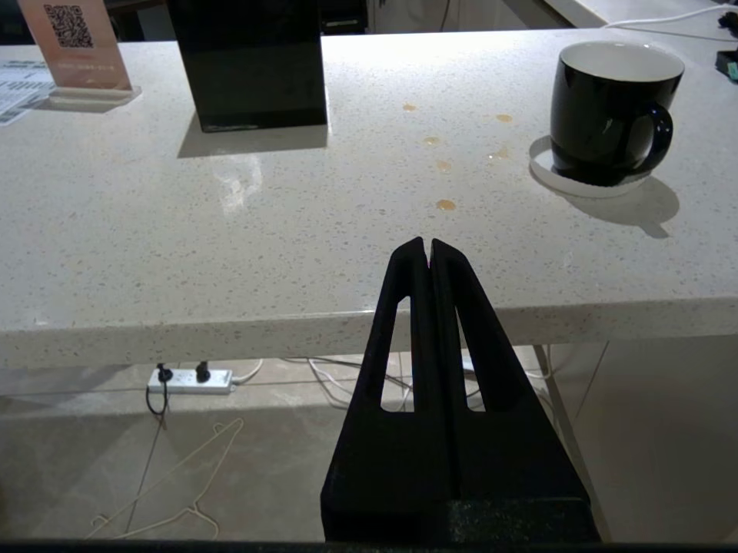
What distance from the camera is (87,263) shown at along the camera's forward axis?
372mm

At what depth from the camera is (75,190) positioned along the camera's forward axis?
45.1 centimetres

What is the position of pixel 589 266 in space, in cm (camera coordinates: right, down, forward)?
(15.7, -0.7, 35.3)

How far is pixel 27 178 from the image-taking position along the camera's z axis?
0.472 metres

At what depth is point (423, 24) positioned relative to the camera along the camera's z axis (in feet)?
6.008

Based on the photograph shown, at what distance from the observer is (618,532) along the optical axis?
0.910m

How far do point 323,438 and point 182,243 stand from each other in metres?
0.936

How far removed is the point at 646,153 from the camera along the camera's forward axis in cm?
38.5

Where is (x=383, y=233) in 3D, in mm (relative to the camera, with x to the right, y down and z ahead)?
(11, -33, 389)

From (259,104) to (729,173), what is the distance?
0.455 meters

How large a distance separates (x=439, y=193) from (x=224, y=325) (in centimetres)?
21.4

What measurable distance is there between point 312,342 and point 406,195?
0.163 meters

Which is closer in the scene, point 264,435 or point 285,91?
point 285,91

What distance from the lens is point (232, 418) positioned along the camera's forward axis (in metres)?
1.276

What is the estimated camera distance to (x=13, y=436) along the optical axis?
49.78 inches

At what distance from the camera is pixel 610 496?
94.2 cm

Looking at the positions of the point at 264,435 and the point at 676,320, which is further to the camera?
the point at 264,435

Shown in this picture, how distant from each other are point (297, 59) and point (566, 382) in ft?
3.067

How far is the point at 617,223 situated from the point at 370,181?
20.9 cm

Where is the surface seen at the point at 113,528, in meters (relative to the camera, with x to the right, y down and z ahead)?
(-0.557, 0.549, 1.079)

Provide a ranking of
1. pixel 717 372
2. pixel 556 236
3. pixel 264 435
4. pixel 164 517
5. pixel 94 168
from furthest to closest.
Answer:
pixel 264 435 > pixel 164 517 > pixel 717 372 > pixel 94 168 > pixel 556 236

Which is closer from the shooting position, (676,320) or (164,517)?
(676,320)

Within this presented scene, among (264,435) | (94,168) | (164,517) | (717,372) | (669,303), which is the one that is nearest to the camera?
(669,303)
